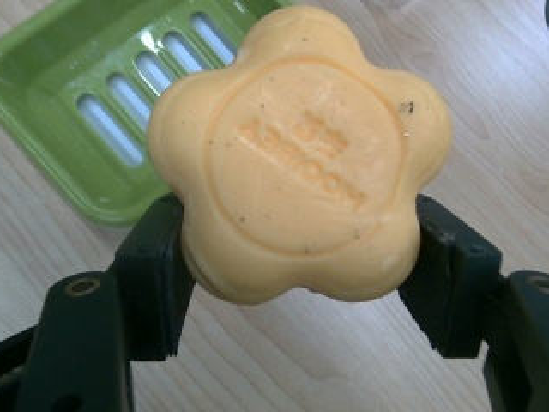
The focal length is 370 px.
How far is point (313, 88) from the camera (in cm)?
6.7
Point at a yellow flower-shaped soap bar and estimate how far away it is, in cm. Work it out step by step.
Position in the image: (299, 136)
Endpoints: (152, 158), (449, 149)
Apparent size = sqrt((449 - 152)^2 + (158 - 149)^2) = 297 px
Physical size: about 5.9 cm
Depth = focal length * physical size / apparent size = 370 * 5.9 / 297 = 7.4 cm
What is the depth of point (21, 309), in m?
0.17
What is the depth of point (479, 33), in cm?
20.9
